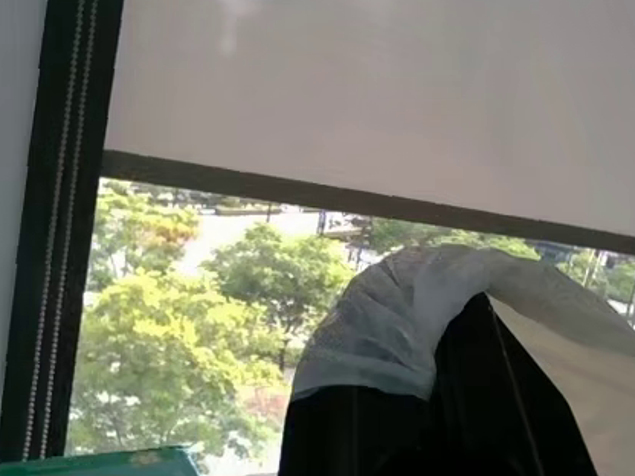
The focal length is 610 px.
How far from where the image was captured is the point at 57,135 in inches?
22.20

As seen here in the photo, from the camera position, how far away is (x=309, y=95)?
2.330ft

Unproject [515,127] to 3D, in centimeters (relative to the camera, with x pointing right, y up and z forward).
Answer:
(27.3, 15.3, 82.3)

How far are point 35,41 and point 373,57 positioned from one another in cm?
36.8

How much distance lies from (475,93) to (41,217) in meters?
0.541

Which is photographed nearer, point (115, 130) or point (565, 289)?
point (565, 289)

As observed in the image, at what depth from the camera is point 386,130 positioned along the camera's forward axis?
0.760 metres

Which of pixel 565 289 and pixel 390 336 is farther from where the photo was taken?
pixel 565 289

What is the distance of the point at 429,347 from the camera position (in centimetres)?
7.2

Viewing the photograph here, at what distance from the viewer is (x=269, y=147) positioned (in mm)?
713

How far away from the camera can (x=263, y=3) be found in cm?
65.8

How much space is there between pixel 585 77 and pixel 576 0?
106 mm

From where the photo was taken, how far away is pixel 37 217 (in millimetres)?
578

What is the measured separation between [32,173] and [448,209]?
509mm

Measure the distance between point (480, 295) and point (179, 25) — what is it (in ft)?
2.014

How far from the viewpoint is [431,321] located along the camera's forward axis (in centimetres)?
7.4

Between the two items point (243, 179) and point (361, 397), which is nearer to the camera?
point (361, 397)

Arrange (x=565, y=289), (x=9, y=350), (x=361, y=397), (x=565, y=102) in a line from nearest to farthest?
1. (x=361, y=397)
2. (x=565, y=289)
3. (x=9, y=350)
4. (x=565, y=102)

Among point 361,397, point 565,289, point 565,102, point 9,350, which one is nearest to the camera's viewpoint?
point 361,397

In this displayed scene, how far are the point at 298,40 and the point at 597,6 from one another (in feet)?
1.441

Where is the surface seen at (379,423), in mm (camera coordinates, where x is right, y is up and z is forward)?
(7, -20, 65)

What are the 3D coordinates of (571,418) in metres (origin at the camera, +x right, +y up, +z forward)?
(0.030, -0.021, 0.069)

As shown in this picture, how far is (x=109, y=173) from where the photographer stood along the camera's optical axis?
64.2cm
